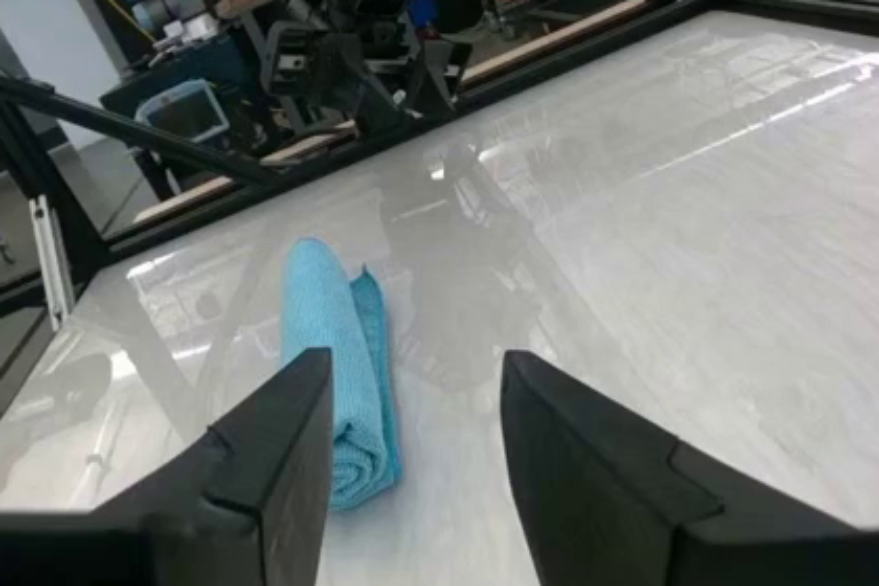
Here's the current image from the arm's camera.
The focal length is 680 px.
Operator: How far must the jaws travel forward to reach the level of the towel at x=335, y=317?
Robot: Approx. 23.5cm.
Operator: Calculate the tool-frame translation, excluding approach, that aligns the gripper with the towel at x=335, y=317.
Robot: 2.2cm to the left and 10.3cm down.
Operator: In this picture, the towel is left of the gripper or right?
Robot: Left.
